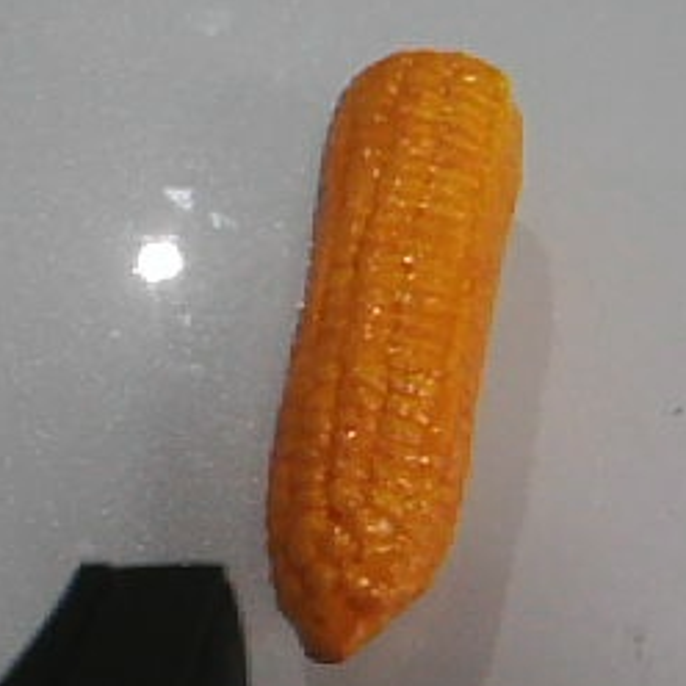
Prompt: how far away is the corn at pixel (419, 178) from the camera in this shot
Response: 11.1in.

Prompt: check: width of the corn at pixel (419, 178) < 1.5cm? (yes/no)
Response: No.

